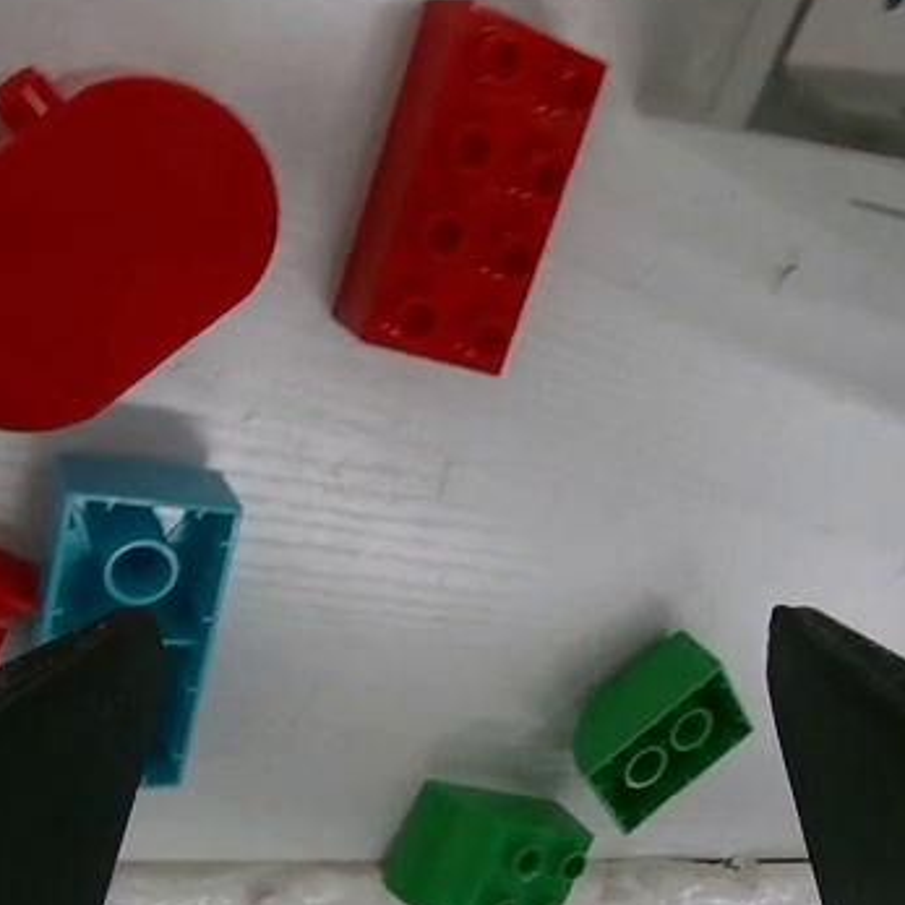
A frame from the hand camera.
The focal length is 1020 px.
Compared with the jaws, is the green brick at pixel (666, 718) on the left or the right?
right
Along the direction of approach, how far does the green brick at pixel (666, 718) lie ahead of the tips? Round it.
~5 cm
